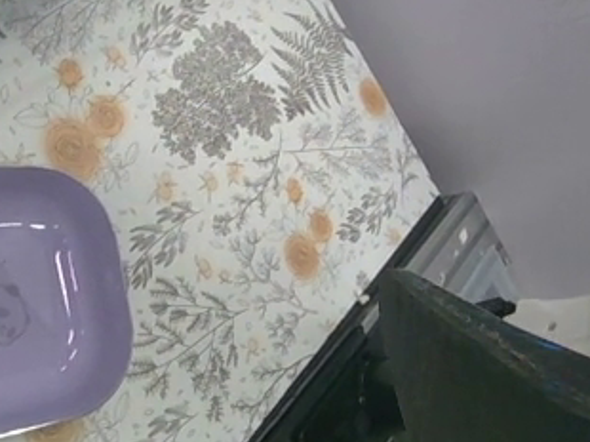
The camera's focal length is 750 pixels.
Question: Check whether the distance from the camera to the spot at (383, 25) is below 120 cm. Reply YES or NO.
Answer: YES.

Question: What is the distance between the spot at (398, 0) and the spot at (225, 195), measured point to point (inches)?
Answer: 12.5

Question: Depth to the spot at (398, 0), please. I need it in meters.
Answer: 0.764

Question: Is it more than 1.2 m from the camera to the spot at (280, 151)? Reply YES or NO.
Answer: NO.

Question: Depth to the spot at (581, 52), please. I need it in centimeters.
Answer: 71.3

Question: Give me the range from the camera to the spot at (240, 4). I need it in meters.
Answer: 0.646

